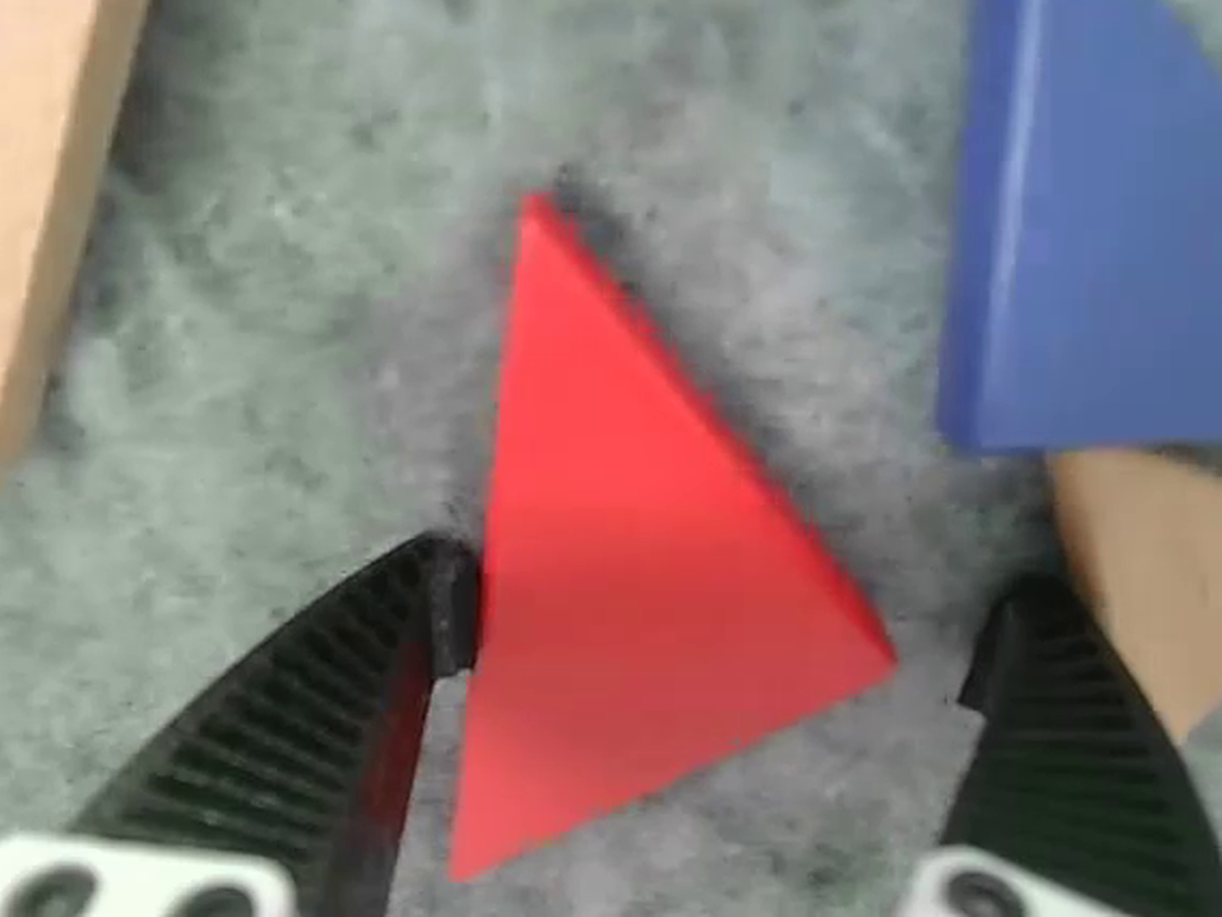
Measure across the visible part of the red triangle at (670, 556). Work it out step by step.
Actual size ≈ 4.6 cm
Edge pixels: (484, 537), (850, 575)
Size in pixels = √((850 − 484)² + (575 − 537)²) = 368 px
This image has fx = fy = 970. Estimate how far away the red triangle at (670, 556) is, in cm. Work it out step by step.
Depth = focal length × actual size / size in pixels = 970 × 4.6 / 368 = 12.1 cm
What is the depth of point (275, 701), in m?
0.095
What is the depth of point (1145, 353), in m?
0.099
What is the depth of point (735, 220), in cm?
10.3
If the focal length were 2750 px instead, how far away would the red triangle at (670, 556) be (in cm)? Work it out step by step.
Depth = focal length × actual size / size in pixels = 2750 × 4.6 / 368 = 34.4 cm
